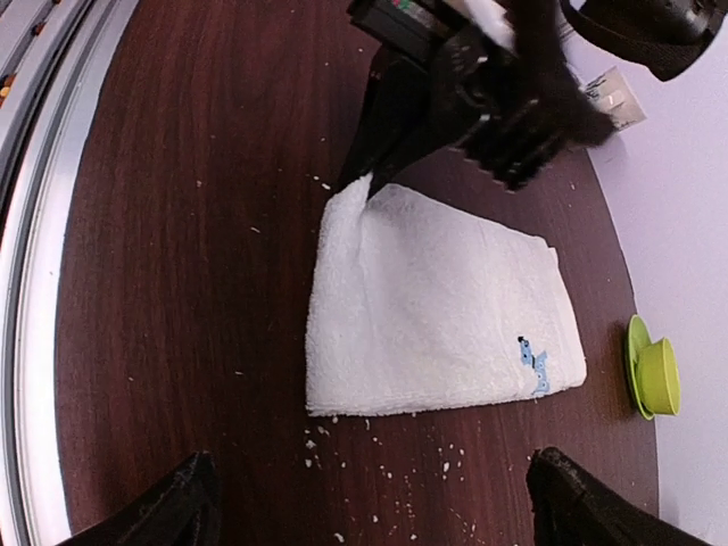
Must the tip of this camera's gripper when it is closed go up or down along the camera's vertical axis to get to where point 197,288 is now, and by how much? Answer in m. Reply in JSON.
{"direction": "up", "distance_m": 0.047}

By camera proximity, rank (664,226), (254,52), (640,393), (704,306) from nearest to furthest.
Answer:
(254,52), (640,393), (704,306), (664,226)

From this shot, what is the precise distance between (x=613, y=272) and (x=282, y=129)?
1.638ft

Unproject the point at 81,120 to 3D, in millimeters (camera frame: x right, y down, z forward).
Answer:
(-128, -67, 129)

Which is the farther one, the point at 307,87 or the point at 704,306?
the point at 704,306

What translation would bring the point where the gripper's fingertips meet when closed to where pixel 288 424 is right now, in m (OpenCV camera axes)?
(-0.036, 0.010, 0.059)

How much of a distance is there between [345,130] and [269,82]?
56mm

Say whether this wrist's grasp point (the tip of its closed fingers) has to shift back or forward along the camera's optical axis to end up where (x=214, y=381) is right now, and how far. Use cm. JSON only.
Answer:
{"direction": "forward", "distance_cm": 4.7}

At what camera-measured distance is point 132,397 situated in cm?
11.7

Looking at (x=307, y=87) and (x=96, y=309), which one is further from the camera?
(x=307, y=87)

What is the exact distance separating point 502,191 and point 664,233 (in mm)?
406

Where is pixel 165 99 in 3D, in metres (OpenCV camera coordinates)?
(-0.100, -0.084, 0.158)

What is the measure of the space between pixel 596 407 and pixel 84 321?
421 mm

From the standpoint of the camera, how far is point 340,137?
22.2 cm

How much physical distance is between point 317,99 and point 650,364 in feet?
1.620

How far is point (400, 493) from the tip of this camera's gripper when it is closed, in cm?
10.0

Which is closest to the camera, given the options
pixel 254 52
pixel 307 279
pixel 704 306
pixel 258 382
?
pixel 258 382

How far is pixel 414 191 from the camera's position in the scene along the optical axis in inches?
9.55

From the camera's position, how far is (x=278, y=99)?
20.2cm

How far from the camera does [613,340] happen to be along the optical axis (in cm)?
41.3

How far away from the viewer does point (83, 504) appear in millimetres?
92

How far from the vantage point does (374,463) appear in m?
0.169

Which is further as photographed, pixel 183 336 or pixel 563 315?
pixel 563 315

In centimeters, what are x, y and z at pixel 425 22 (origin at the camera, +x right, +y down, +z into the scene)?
(2.2, -9.7, 12.8)

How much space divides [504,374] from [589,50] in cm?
73.2

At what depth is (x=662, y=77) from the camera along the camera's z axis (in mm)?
137

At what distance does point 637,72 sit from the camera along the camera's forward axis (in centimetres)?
53.3
